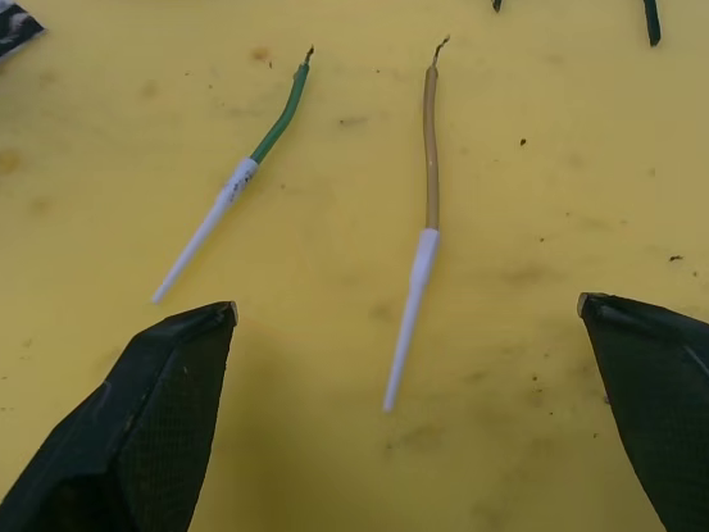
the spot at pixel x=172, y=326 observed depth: 8.2 centimeters
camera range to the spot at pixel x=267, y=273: 12.0 centimeters
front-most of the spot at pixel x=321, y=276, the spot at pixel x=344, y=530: the spot at pixel x=344, y=530
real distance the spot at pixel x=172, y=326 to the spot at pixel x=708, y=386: 8.0 centimeters
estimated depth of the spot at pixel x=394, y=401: 10.5 centimeters
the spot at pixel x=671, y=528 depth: 7.4 centimeters
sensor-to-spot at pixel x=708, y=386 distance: 6.6 centimeters
